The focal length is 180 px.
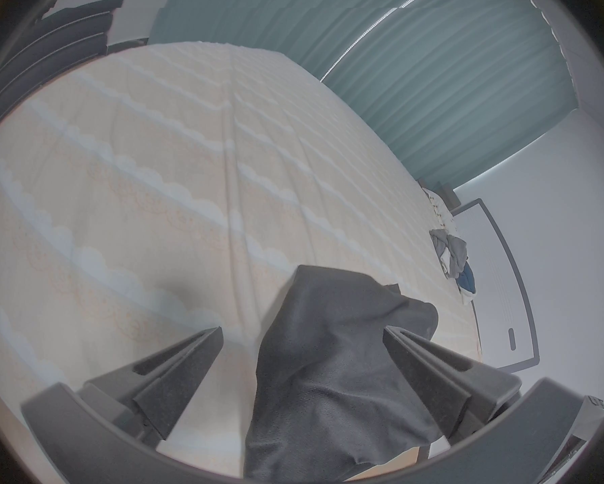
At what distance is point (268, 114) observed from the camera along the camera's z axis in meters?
0.25

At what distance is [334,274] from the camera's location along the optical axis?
15.7cm

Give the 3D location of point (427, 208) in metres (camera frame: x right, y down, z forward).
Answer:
(0.803, -0.221, 0.969)

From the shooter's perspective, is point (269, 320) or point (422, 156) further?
point (422, 156)

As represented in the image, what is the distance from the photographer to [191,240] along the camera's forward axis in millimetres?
111

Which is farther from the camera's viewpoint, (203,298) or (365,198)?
(365,198)

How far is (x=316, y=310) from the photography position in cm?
13.0

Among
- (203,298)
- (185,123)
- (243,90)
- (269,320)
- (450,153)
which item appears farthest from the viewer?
(450,153)

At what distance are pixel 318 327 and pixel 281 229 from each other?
9.3cm

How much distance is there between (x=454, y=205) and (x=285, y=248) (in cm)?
201.4

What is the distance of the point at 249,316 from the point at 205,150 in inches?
6.21

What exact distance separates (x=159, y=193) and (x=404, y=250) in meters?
0.42

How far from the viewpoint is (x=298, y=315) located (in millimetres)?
124

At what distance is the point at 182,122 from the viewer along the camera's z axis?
141 millimetres

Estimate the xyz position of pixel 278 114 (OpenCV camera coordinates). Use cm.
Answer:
(-4.1, -22.7, 27.0)

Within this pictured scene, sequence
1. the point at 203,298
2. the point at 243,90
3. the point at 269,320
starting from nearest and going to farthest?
the point at 203,298 → the point at 269,320 → the point at 243,90

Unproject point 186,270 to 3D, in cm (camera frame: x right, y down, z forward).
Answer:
(-7.6, 1.9, 10.1)

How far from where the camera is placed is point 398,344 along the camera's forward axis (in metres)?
0.07

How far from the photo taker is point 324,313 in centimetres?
13.2

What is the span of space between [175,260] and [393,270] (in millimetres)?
310

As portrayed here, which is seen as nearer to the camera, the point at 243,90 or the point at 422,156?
the point at 243,90

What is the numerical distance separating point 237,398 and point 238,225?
12.7cm

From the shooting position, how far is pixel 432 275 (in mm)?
449
